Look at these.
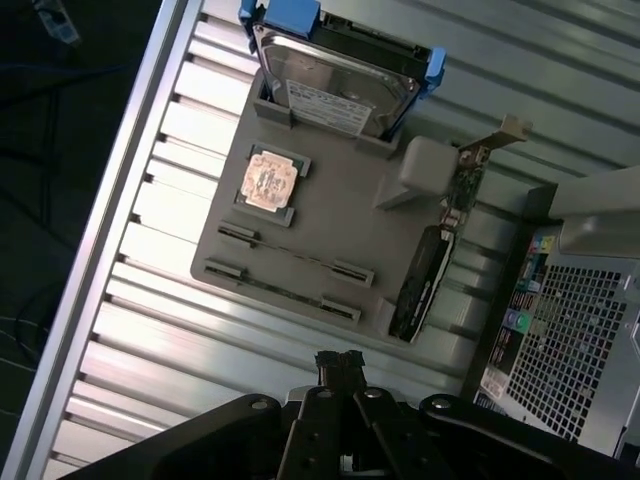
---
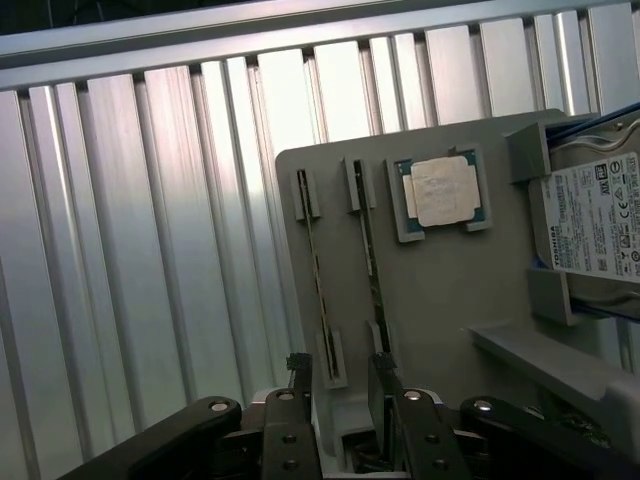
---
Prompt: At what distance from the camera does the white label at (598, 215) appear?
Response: 0.205 m

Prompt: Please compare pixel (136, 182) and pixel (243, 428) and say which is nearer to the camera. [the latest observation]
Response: Pixel (243, 428)

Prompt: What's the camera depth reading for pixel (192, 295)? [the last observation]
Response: 0.277 m

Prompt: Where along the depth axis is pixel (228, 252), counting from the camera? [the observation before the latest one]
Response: 0.362 m

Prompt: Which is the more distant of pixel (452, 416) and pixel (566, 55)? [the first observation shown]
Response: Pixel (566, 55)

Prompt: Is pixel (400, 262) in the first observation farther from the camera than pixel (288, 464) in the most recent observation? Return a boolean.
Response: True

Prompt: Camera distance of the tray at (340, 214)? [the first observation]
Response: 0.363 m

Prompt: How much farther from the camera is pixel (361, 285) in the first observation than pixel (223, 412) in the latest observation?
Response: 0.249 m

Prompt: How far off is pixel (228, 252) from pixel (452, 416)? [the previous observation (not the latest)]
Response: 0.292 m

